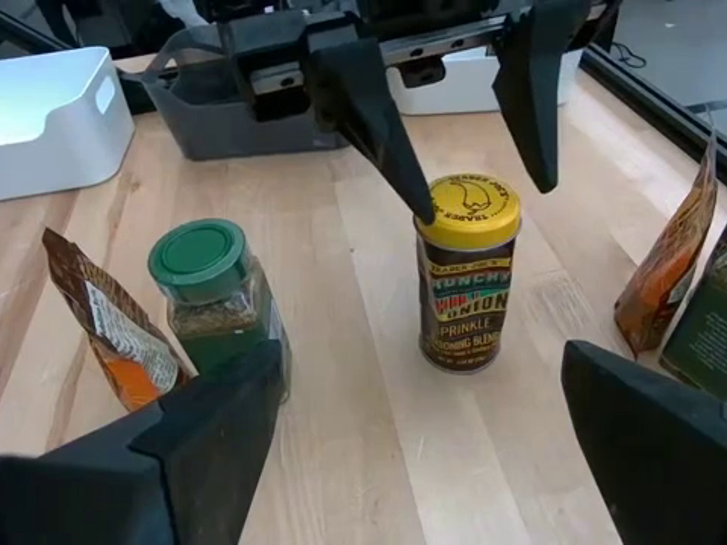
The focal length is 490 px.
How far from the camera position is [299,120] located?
45.1 cm

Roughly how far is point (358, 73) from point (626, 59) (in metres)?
2.80

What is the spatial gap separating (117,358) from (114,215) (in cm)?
26.4

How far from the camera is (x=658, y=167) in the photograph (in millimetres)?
404

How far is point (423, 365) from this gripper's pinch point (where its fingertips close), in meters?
0.19

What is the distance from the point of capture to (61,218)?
44.1 centimetres

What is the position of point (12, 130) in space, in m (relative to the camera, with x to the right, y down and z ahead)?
(-0.382, -0.154, 0.543)

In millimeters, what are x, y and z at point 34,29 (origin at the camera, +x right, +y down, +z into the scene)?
(-334, -247, 506)

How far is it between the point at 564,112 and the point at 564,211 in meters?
0.16

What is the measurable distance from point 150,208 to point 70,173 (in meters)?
0.09

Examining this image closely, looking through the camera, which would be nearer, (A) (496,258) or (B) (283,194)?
(A) (496,258)

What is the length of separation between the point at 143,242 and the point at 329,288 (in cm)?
17.0

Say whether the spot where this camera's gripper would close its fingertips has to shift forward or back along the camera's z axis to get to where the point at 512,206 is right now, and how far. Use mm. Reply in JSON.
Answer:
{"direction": "forward", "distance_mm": 113}

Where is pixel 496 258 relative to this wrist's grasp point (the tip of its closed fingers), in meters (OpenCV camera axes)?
(0.047, -0.025, 0.115)

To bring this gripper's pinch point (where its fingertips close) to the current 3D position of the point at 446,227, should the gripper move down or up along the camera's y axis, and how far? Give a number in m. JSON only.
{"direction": "up", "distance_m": 0.039}

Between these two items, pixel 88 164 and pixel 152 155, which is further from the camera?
pixel 152 155

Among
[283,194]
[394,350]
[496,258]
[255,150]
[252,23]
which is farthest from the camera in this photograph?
[255,150]

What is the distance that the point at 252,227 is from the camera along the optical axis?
1.328 feet

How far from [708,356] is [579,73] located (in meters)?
0.40

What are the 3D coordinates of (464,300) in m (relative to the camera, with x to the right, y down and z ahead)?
(0.050, 0.014, 0.241)

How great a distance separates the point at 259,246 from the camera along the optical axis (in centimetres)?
38.8

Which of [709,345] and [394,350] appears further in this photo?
[394,350]

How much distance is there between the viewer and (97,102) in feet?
1.50

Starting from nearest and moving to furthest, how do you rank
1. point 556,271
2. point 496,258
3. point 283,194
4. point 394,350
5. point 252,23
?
1. point 252,23
2. point 496,258
3. point 394,350
4. point 556,271
5. point 283,194

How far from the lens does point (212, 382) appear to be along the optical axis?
83 millimetres

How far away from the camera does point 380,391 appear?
28.5cm

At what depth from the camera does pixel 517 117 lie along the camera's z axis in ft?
0.75
